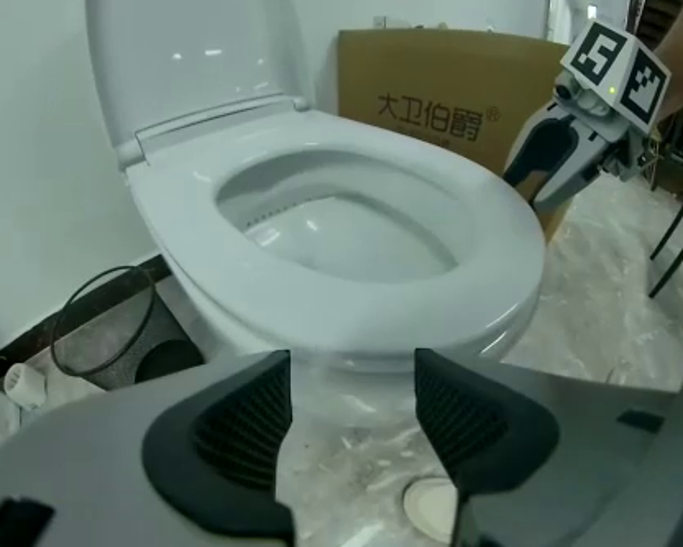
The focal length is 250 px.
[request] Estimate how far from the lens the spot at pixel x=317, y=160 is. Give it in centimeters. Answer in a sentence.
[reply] The camera is 37.1 centimeters from the spot at pixel x=317, y=160.
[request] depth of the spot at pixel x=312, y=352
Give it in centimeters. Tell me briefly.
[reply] About 12.1 centimeters from the camera.
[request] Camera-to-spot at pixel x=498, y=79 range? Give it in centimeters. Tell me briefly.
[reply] 39.2 centimeters, roughly.
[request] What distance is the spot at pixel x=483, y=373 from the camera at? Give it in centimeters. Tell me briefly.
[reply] 6.7 centimeters from the camera.
